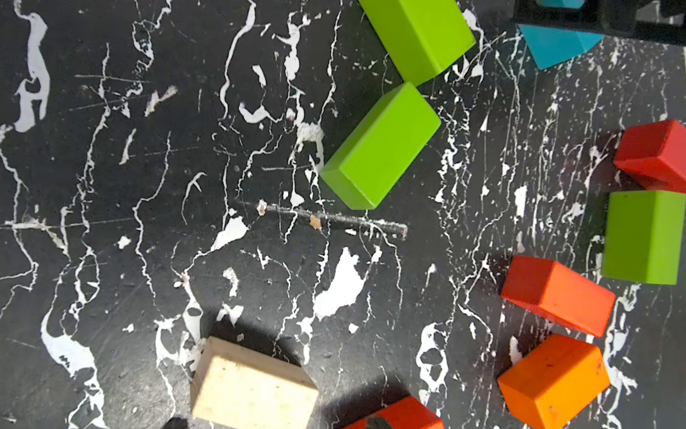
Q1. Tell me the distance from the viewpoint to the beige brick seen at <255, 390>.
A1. 16.3 cm.

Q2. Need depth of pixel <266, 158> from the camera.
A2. 19.5 cm.

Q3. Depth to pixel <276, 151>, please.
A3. 19.7 cm.

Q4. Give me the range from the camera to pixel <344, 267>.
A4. 21.5 cm.

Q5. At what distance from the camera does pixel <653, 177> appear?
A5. 30.2 cm.

